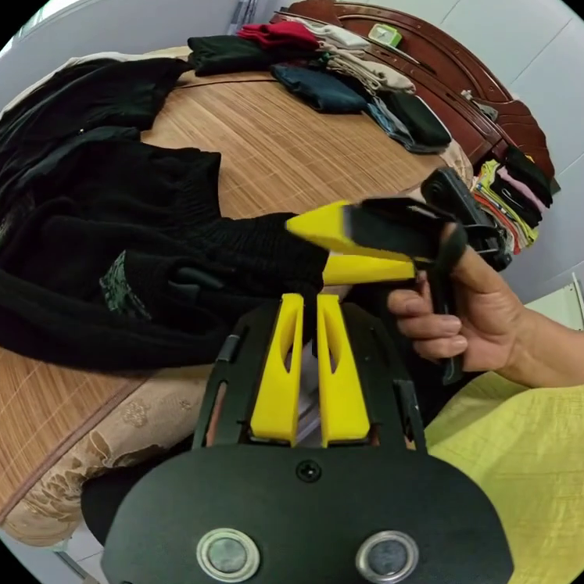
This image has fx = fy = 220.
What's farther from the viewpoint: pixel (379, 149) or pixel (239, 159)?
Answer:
pixel (379, 149)
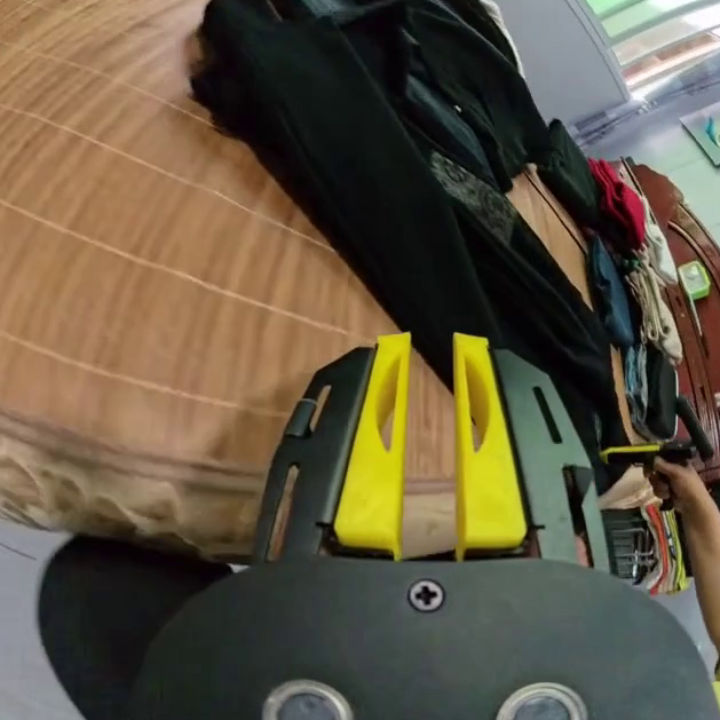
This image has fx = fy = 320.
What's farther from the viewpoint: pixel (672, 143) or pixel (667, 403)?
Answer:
pixel (672, 143)
